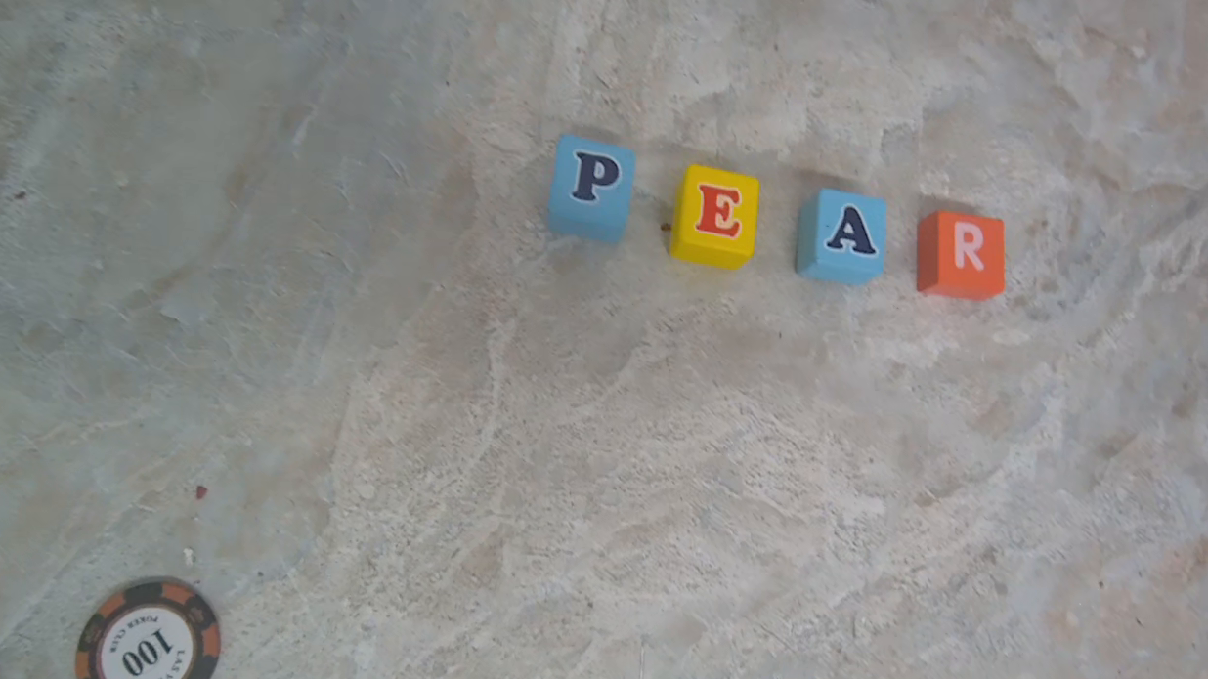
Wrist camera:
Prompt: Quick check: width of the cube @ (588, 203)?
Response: 2.9 centimeters

